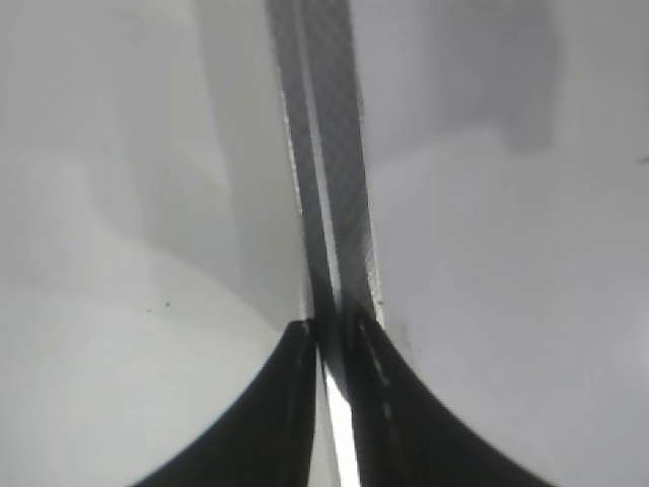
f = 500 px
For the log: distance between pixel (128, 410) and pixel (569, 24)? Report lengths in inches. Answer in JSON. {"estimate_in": 6.0}
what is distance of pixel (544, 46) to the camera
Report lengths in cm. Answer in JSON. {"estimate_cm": 12.1}
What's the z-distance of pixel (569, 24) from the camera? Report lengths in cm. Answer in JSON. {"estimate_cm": 12.0}
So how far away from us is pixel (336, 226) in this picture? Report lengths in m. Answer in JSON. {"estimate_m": 0.125}
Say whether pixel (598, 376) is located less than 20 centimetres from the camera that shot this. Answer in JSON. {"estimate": true}
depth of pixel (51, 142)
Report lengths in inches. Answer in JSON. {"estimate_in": 4.7}
